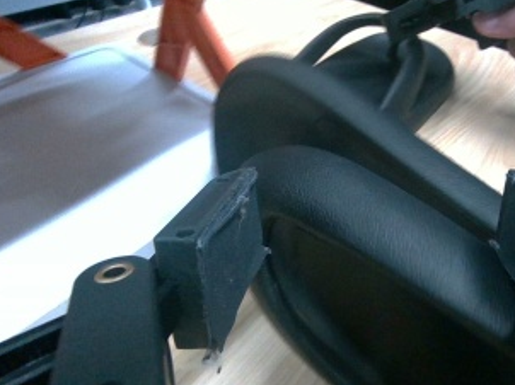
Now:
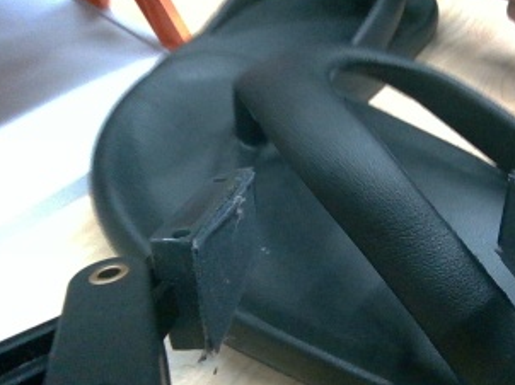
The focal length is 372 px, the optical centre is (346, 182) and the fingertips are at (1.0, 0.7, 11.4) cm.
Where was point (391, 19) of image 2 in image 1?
[414, 82]
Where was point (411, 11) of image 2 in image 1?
[431, 73]
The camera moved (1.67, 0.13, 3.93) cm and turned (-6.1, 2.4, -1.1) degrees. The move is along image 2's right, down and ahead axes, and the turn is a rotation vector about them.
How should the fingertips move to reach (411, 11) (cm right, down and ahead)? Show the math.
Same point in image 1: (431, 73)
Lens distortion: small, but there's too little parallax to triangulate reliably
Depth: about 29.5 cm
Right of the camera = (x - centre x) * depth / focal length = (411 - 346) * 29.5 / 372 = 5.2 cm
Down from the camera = (y - centre y) * depth / focal length = (11 - 182) * 29.5 / 372 = -13.6 cm
Offset = (right, down, depth) - fingertips = (5.2, -13.6, 29.5) - (1.0, 0.7, 11.4) = (4.2, -14.3, 18.1) cm
Between the fingers? no
